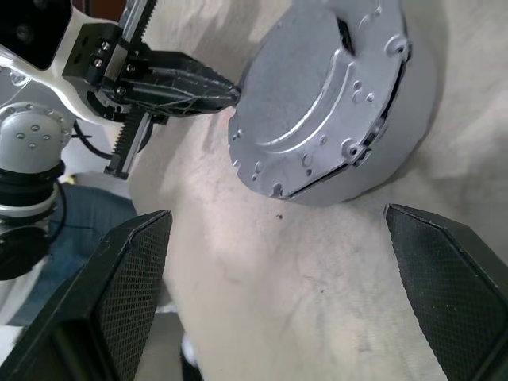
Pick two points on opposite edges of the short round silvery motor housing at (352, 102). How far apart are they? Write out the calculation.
Real span ≈ 8.5 cm
Opposite edges: (240, 102), (434, 102)
Span in pixels = 434 − 240 = 194 px
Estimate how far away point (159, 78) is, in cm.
16.1
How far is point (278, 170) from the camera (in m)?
0.130
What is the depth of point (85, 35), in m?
0.162
